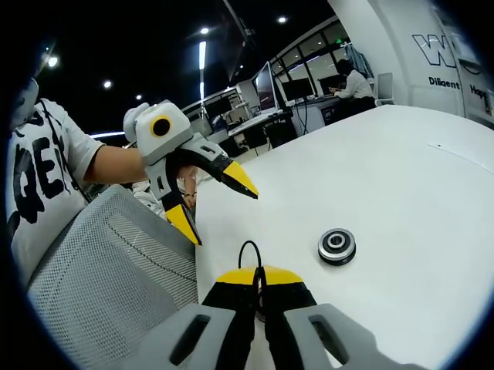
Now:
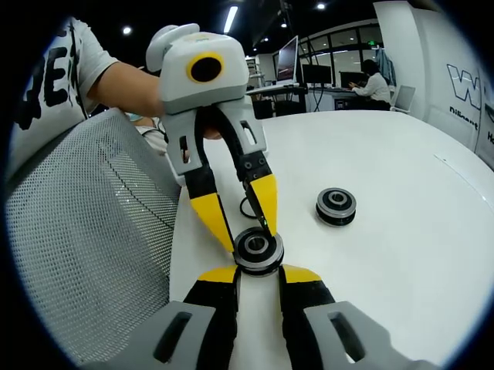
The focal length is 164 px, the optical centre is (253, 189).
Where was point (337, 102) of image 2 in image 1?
[324, 112]
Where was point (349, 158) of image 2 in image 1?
[345, 184]
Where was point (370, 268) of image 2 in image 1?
[373, 297]
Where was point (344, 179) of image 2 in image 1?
[343, 211]
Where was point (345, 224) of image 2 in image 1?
[347, 262]
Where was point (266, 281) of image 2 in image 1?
hidden
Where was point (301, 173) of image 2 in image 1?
[301, 215]
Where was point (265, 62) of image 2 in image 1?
[246, 89]
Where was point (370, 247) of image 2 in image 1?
[372, 278]
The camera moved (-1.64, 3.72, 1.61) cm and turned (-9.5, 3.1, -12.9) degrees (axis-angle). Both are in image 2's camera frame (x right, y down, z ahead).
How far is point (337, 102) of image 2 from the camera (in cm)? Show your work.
Match in image 1: (324, 112)
Lens distortion: too large to triangulate
Depth ≈ 163.7 cm
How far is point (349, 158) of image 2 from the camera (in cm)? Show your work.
Match in image 1: (345, 184)
Lens distortion: too large to triangulate
Depth ≈ 24.9 cm
